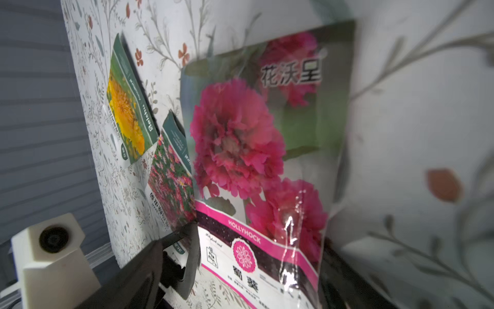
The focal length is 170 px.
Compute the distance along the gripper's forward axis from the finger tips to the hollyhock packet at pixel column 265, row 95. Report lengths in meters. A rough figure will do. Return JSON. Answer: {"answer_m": 0.03}
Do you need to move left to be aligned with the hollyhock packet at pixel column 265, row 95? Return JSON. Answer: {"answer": false}
